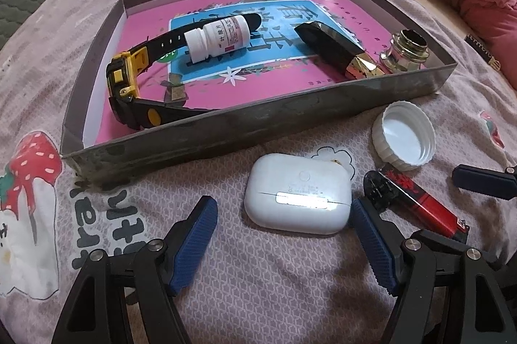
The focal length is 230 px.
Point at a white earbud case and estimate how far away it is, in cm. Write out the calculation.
Position in the image: (293, 193)
Endpoints: (247, 186), (351, 202)
Apparent size = √((351 − 247)² + (202 − 186)²) = 105 px
True size ≈ 5.5 cm
Distance = focal length × true size ÷ apparent size = 230 × 5.5 ÷ 105 = 12.0 cm
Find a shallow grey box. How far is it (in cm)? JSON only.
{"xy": [218, 132], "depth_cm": 10.9}
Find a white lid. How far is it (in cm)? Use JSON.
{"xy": [402, 132], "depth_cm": 15.2}
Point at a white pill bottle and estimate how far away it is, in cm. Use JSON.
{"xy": [228, 34], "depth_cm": 14.4}
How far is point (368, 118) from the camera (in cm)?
15.4
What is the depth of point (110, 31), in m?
0.152
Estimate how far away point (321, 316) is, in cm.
8.8
